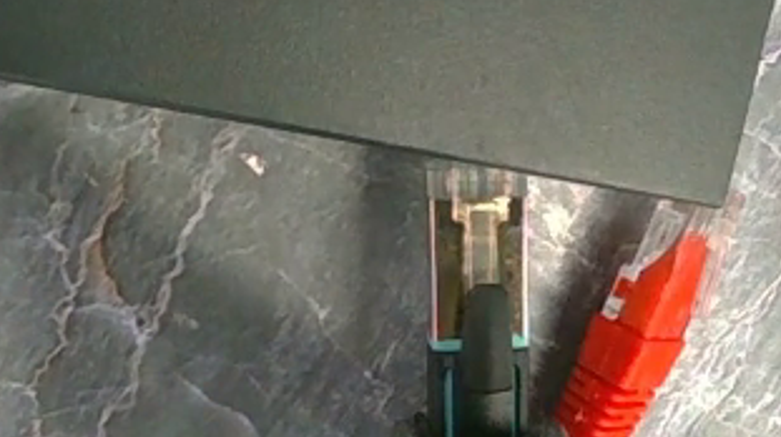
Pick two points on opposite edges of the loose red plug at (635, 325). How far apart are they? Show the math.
True size ≈ 1.2 cm
Edges: (604, 307), (682, 352)
Size in pixels = √((682 − 604)² + (352 − 307)²) = 90 px
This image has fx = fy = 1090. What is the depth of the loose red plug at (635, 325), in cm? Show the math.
Distance = focal length × true size ÷ size in pixels = 1090 × 1.2 ÷ 90 = 14.5 cm
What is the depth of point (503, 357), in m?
0.128
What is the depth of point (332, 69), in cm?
11.3
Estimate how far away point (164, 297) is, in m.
0.136
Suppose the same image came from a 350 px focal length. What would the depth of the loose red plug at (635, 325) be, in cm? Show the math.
Distance = focal length × true size ÷ size in pixels = 350 × 1.2 ÷ 90 = 4.7 cm
